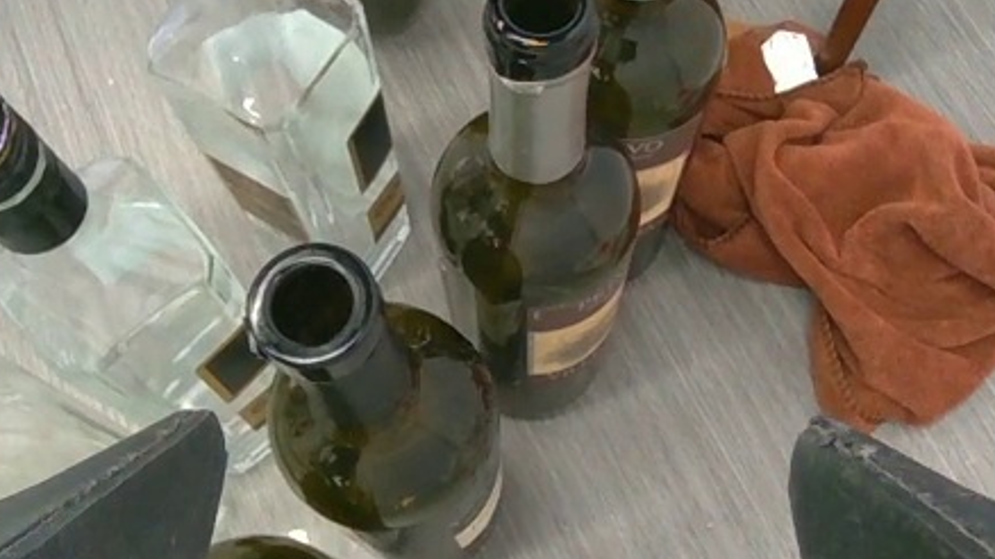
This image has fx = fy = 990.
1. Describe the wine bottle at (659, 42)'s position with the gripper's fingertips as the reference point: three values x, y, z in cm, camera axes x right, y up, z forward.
(5.3, 11.3, 19.2)
